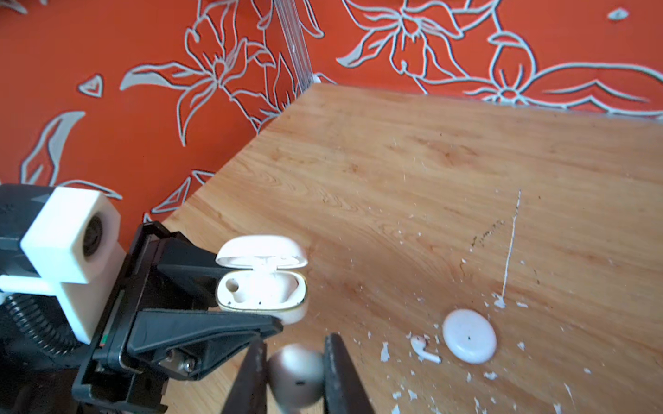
Can you tell how far the point at column 393, row 83 is from the camera?
Answer:
around 750 mm
The point at column 451, row 154 or the point at column 311, row 108: which one is nearer the camera?
Answer:
the point at column 451, row 154
What's the camera's distance to the point at column 185, row 184?
Answer:
around 690 mm
From the camera, how far is the point at column 646, row 238?
Answer:
around 403 mm
closer to camera: the point at column 603, row 9 or the point at column 633, row 264?
Answer:
the point at column 633, row 264
